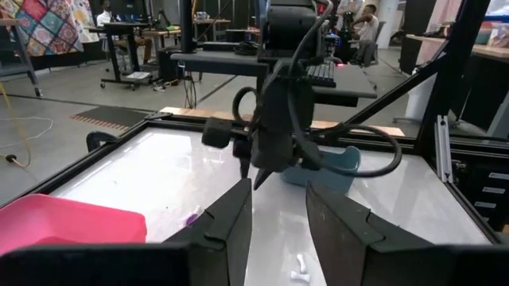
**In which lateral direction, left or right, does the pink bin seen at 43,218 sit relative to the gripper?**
left

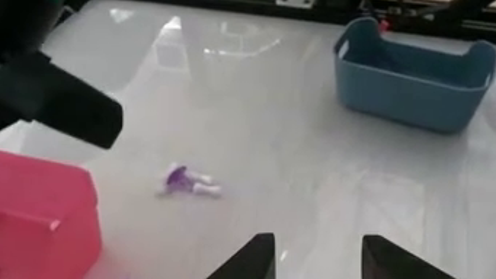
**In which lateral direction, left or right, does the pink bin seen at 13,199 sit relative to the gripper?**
left

